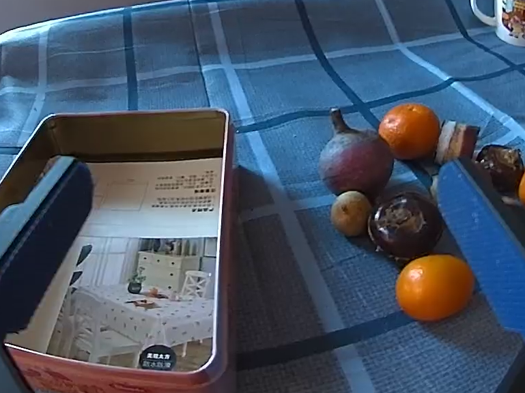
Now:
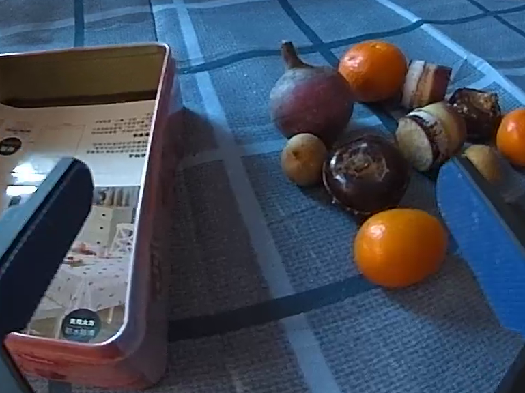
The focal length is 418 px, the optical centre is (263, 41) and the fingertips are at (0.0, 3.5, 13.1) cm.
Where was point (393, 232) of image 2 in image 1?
[429, 275]
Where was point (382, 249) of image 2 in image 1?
[420, 289]
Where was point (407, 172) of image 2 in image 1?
[441, 224]
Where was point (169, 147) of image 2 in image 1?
[231, 204]
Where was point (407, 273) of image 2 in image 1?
[440, 309]
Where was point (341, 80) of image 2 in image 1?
[382, 142]
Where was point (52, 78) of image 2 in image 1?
[114, 136]
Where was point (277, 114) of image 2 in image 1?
[327, 175]
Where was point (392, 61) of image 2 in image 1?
[427, 122]
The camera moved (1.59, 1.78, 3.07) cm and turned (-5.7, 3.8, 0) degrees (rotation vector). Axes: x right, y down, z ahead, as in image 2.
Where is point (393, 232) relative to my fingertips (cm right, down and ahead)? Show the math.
In image 1: (429, 275)
Lens distortion: too large to triangulate
Estimated depth ≈ 15.0 cm
Right of the camera ≈ 5.3 cm
Down from the camera ≈ 7.7 cm
Offset = (right, down, depth) − fingertips = (5.3, 7.7, 15.0) − (0.0, 3.5, 13.1) = (5.3, 4.2, 1.9) cm
Would closing now pinch that exact spot? no
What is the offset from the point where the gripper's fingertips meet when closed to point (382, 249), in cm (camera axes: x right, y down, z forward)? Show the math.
In image 1: (420, 289)
Lens distortion: too large to triangulate
Estimated depth ≈ 14.7 cm
Right of the camera ≈ 4.8 cm
Down from the camera ≈ 8.3 cm
Offset = (right, down, depth) − fingertips = (4.8, 8.3, 14.7) − (0.0, 3.5, 13.1) = (4.8, 4.8, 1.6) cm
Would closing now pinch that exact spot? no
